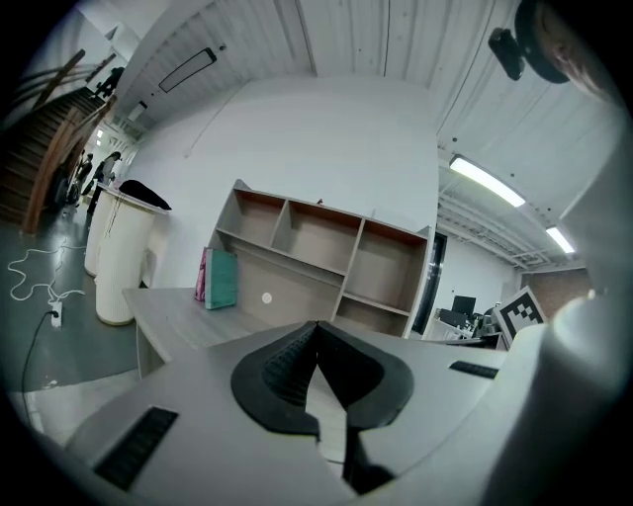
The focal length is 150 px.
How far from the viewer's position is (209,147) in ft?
3.11

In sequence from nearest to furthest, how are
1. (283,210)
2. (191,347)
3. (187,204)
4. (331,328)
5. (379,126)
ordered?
(331,328)
(191,347)
(283,210)
(379,126)
(187,204)

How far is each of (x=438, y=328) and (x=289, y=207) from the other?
396.9cm

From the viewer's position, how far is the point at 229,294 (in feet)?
2.10

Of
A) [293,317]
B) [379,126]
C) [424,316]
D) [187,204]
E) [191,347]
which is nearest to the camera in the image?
[191,347]

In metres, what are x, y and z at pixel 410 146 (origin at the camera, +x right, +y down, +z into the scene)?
(0.549, -0.599, 0.668)

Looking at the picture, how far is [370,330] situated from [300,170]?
852 millimetres

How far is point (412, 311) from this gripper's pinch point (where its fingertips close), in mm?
485

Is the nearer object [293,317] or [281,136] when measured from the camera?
[293,317]

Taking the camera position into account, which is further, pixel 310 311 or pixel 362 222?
pixel 310 311

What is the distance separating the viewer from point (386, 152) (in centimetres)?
68.4

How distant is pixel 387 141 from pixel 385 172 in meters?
0.24

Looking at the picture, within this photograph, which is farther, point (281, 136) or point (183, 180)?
point (183, 180)

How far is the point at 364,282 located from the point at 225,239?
2.280 ft

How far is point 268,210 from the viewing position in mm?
726

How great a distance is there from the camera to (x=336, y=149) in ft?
2.40

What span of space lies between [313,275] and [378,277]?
0.28m

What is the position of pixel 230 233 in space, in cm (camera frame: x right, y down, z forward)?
(-36.6, -7.4, 59.6)

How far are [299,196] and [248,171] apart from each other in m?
0.40

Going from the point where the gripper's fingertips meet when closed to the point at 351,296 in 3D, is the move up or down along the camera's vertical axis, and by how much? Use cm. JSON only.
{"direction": "down", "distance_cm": 10.1}

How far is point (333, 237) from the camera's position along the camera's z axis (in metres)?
0.65

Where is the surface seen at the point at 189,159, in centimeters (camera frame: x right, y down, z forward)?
(-113.0, -82.2, 97.7)

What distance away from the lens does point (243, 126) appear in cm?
91.4

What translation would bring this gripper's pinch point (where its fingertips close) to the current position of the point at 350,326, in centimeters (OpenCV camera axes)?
(14.1, 26.8, 47.1)

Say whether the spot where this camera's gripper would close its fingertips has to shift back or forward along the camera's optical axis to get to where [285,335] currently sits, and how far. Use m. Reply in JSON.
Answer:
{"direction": "back", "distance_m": 0.025}

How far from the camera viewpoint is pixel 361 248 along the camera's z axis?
2.054 feet

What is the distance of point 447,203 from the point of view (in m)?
2.05
